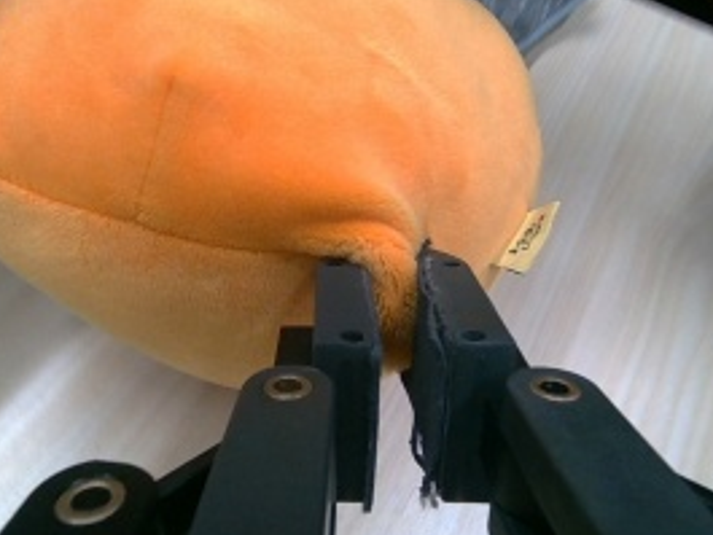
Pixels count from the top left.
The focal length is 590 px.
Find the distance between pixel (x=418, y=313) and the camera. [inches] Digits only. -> 3.6
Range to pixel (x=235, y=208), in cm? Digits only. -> 9.0
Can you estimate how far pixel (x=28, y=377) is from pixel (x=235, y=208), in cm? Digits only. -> 11.1
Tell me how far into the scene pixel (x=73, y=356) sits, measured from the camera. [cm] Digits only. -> 16.9
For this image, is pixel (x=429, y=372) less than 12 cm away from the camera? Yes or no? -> Yes.
